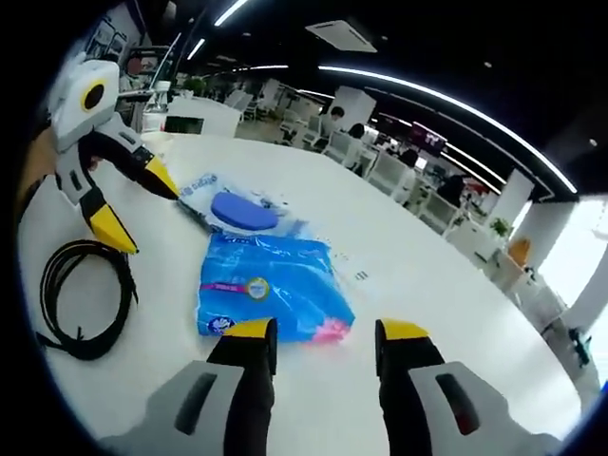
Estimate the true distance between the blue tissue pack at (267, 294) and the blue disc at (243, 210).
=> It's about 7.1 in.
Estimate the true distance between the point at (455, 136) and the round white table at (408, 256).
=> It's about 213.6 in.
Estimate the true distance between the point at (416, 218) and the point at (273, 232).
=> It's about 26.1 in.
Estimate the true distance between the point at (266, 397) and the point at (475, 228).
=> It's about 118.7 in.
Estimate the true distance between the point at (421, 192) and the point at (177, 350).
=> It's about 120.0 in.
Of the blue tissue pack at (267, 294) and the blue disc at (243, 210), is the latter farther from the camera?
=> Yes.
